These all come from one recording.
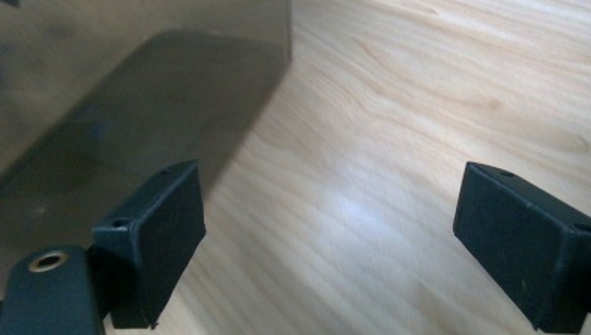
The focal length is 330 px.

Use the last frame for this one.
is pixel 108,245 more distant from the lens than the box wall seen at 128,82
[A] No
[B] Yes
A
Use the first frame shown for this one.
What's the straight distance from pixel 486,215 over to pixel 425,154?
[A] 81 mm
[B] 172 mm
A
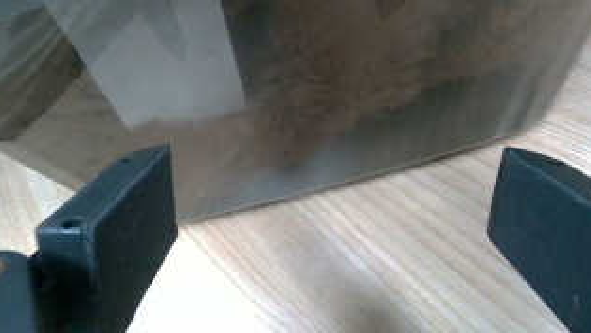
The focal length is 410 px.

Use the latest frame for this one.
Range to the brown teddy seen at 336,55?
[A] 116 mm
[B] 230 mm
A
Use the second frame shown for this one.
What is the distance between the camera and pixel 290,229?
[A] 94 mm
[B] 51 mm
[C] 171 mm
C
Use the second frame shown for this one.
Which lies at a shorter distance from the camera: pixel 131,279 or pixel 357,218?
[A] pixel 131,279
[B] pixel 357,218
A
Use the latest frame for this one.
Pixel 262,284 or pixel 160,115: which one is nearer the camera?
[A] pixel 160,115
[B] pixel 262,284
A
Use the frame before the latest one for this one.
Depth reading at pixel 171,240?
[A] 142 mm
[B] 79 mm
B
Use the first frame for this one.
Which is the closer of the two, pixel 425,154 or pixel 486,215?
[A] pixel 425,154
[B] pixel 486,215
B
